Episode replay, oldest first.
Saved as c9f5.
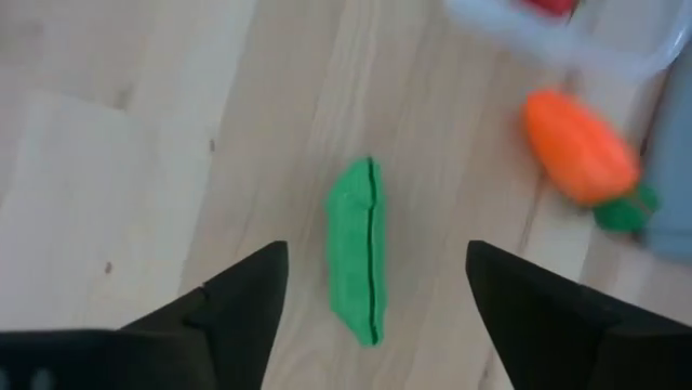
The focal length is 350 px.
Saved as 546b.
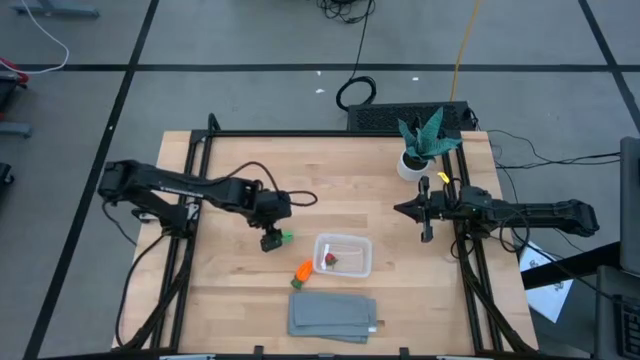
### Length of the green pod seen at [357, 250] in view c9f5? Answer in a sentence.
Judging from the image, the green pod seen at [357, 250] in view c9f5 is about 9.5 centimeters long.

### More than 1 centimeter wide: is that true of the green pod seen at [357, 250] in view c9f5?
Yes.

